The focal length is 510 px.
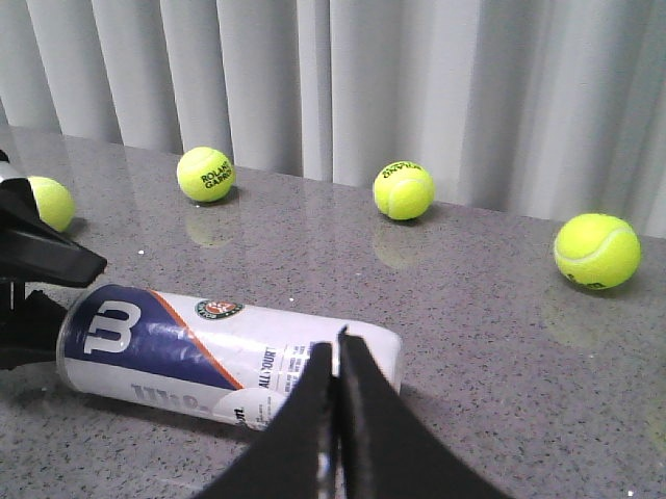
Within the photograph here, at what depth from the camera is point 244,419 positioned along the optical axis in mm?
292

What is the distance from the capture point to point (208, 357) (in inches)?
11.58

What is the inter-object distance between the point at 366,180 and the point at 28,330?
0.450 meters

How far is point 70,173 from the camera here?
74.1cm

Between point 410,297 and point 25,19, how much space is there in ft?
2.659

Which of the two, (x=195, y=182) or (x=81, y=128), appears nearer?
(x=195, y=182)

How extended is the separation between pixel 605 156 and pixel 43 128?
917 mm

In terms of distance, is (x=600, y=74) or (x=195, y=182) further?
(x=195, y=182)

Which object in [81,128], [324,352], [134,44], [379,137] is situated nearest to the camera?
[324,352]

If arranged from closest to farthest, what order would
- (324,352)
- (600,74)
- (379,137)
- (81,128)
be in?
1. (324,352)
2. (600,74)
3. (379,137)
4. (81,128)

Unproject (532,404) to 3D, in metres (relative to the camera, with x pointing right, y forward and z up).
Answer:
(0.137, 0.349, -0.113)

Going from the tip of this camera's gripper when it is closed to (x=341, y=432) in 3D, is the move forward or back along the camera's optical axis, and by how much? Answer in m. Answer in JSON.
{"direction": "back", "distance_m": 0.023}

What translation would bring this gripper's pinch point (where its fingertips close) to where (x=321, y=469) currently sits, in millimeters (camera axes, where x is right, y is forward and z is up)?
(-4, -48, 1)

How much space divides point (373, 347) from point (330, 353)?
0.611 ft

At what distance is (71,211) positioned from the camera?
55.9cm

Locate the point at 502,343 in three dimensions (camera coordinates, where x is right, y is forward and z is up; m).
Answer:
(0.135, 0.405, -0.083)

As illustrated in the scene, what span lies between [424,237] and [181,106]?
0.421m

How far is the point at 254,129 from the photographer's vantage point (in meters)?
0.722

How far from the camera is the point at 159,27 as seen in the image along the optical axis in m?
0.731

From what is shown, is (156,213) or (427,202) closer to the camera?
(427,202)

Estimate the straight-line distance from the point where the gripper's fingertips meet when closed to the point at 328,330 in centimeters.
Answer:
18.2

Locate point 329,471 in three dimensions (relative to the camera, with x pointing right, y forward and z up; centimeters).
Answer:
(0.0, 6.6, -3.0)

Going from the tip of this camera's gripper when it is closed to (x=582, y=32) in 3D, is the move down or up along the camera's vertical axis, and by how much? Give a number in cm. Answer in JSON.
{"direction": "up", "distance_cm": 23.5}

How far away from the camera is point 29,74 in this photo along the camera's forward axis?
3.015ft

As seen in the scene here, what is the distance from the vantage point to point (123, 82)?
79.4 cm

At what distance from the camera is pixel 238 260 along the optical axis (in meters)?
0.522

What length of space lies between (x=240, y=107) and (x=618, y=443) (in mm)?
579
